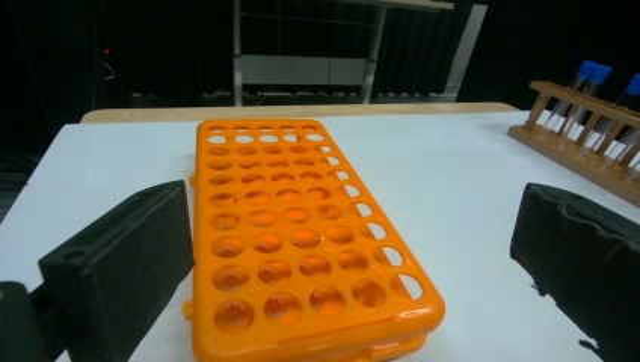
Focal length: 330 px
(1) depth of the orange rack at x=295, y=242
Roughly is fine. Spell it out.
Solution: Two hundred millimetres
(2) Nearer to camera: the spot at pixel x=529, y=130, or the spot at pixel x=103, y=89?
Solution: The spot at pixel x=529, y=130
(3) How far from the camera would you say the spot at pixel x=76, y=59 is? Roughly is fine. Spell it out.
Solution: One thousand one hundred seventy-two millimetres
